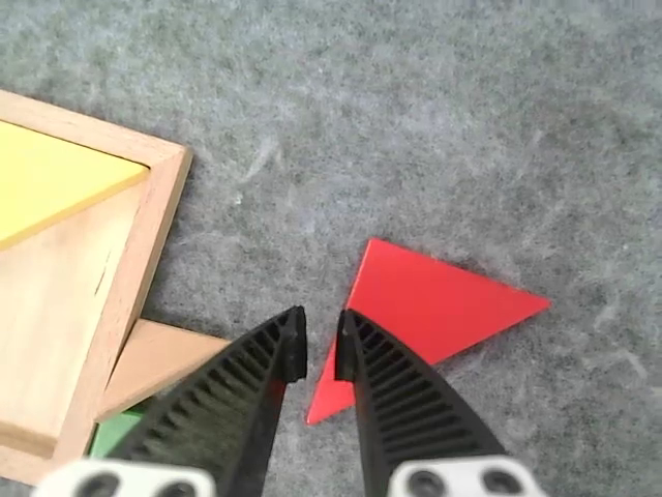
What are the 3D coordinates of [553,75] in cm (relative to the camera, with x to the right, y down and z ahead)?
(8.3, -6.7, 18.1)

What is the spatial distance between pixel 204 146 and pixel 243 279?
52mm

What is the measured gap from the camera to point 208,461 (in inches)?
3.08

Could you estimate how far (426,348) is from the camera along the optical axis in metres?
0.16

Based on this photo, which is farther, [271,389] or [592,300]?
[592,300]

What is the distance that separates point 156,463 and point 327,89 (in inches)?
5.56

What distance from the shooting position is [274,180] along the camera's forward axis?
0.568 feet

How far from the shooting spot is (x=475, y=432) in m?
0.09

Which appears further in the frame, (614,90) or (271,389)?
(614,90)

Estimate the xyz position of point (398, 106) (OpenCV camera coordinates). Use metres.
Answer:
(0.022, -0.054, 0.177)

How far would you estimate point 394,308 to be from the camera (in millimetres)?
162

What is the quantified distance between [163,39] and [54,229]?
3.19 inches

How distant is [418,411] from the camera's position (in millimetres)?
91

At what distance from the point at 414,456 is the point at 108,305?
0.395 feet

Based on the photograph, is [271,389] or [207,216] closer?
[271,389]

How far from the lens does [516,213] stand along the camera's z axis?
174mm

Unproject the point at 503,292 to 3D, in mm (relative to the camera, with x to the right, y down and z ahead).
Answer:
(57, 15, 164)

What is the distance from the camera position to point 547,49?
0.18 meters

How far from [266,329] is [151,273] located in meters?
0.07

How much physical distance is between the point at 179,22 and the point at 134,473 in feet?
0.54

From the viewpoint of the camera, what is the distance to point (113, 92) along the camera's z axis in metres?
0.17
